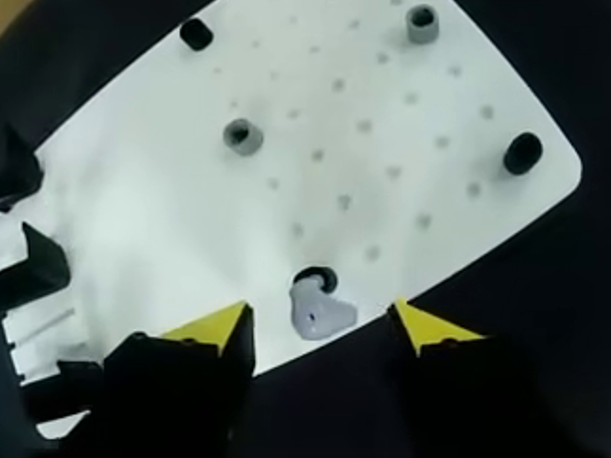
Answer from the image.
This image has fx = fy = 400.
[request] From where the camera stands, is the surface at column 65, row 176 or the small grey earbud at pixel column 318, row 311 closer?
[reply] The small grey earbud at pixel column 318, row 311, it seems.
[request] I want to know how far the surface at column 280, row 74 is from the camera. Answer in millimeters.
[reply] 152 mm, roughly.
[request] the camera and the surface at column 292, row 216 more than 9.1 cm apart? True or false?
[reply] True
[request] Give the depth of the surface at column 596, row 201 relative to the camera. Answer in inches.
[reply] Looks like 4.5 in.
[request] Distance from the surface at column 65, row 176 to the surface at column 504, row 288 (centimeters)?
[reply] Around 21.1 cm, point to point.
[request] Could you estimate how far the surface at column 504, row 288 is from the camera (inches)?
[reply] Roughly 4.8 in.
